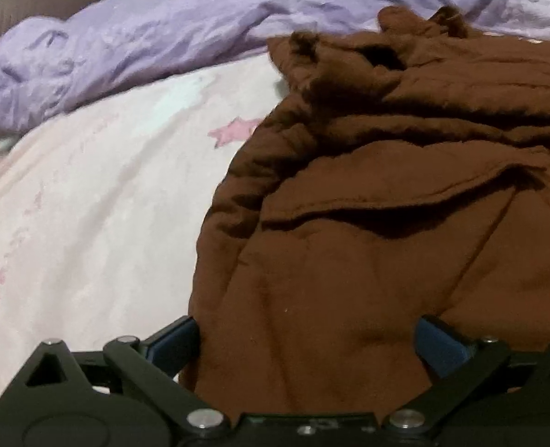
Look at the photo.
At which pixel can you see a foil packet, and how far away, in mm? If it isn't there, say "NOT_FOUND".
NOT_FOUND
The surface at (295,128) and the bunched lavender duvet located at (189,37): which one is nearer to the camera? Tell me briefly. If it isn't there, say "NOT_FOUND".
The surface at (295,128) is closest.
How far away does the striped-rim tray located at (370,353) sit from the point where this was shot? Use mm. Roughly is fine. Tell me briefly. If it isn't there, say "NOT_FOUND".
NOT_FOUND
